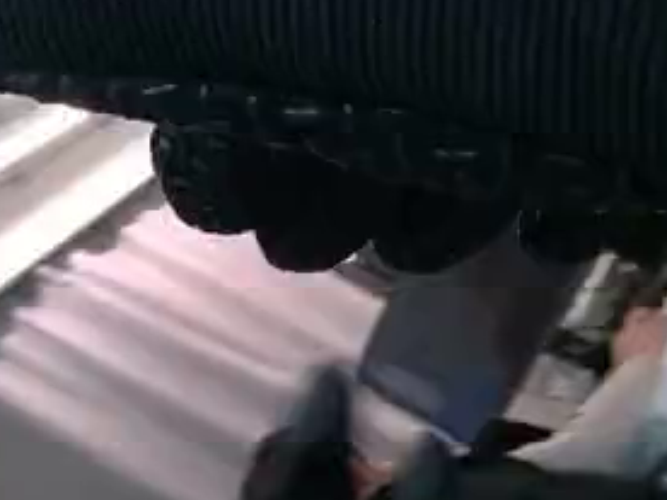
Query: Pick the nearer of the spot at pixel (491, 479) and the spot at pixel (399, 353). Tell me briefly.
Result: The closer one is the spot at pixel (491, 479).
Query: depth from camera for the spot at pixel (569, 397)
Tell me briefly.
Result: 1.91m, roughly.
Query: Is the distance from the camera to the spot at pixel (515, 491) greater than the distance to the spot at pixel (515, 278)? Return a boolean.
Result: False
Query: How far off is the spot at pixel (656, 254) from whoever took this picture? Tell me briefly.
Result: It's roughly 1.93m from the lens.
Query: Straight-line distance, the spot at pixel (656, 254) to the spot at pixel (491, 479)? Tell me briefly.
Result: It's about 0.87m.
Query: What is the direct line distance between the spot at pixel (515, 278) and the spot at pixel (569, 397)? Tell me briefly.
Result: Estimated: 0.27m.
